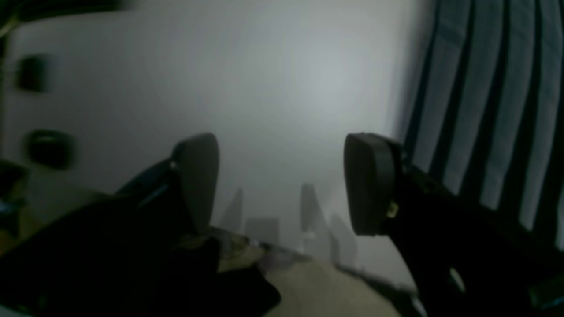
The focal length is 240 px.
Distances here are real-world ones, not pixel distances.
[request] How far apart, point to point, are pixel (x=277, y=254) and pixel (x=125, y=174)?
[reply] 27.1 cm.
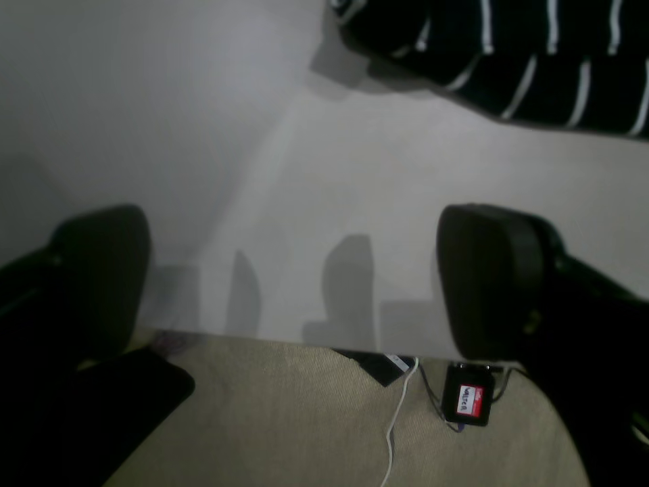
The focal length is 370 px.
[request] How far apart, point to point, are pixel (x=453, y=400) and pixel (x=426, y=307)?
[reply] 87.8 cm.
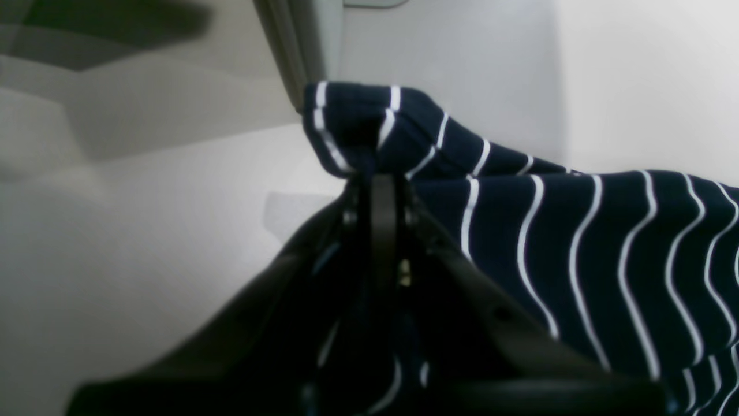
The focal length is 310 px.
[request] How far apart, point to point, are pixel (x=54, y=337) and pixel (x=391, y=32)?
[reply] 30.8 cm.
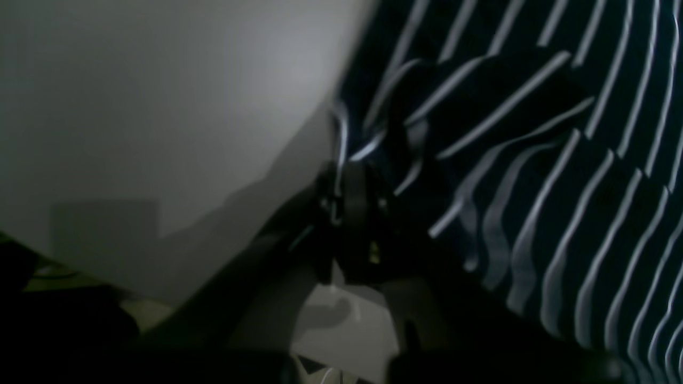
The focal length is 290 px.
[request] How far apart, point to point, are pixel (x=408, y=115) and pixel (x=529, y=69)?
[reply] 7.1 cm.
